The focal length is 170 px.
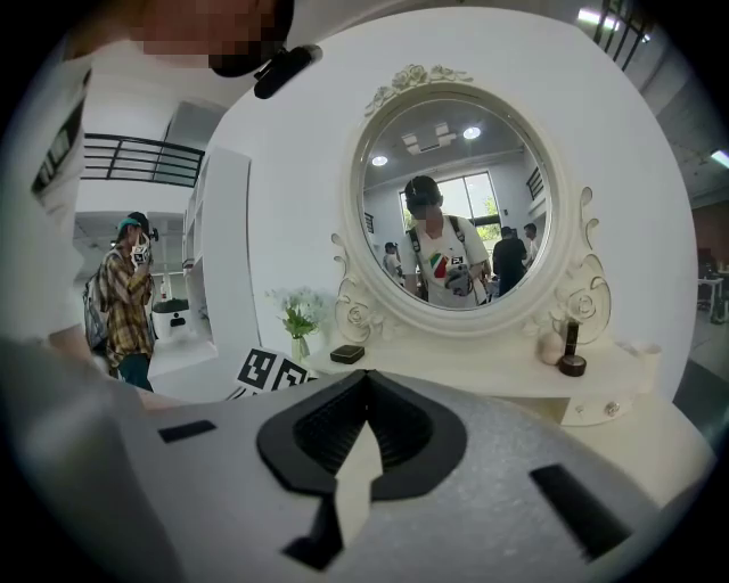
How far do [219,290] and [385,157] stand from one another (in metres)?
0.914

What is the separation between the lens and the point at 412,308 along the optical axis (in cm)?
36.7

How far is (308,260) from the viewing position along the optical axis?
54.8 centimetres

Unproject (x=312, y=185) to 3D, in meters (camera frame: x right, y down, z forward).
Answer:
(-0.181, -0.344, 0.511)

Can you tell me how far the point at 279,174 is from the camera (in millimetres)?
624

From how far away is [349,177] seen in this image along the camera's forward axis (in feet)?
1.349

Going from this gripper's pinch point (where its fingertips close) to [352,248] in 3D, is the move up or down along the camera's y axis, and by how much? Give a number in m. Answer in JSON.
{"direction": "up", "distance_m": 0.153}

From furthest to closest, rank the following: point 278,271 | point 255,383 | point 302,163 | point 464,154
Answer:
point 278,271
point 302,163
point 464,154
point 255,383

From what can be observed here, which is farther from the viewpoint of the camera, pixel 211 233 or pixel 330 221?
pixel 211 233

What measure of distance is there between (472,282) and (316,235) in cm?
45.3

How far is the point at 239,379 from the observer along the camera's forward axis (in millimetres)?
184

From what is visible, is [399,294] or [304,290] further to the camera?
[304,290]

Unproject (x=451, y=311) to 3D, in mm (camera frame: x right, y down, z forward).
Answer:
(180, 51, 340)

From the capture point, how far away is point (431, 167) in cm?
34.5

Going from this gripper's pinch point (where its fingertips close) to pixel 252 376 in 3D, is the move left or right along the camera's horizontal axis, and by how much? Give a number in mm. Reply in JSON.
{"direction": "left", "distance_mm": 145}

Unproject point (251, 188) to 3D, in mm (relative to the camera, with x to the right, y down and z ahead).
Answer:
(-661, -568, 792)

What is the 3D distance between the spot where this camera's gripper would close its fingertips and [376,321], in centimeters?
32.7

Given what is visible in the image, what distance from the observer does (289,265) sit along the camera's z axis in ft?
1.997

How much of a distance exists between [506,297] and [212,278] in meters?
1.105

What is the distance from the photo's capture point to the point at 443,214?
1.139 ft

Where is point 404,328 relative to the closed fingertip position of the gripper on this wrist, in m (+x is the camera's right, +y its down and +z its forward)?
(0.097, 0.044, 0.286)

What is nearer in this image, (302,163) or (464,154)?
(464,154)

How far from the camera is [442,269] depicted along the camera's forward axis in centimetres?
35.9

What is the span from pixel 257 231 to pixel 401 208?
2.387ft

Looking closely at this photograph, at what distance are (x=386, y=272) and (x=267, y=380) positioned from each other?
33.2 centimetres

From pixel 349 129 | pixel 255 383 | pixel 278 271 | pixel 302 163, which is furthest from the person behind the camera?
pixel 278 271

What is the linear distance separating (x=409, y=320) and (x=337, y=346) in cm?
23.0
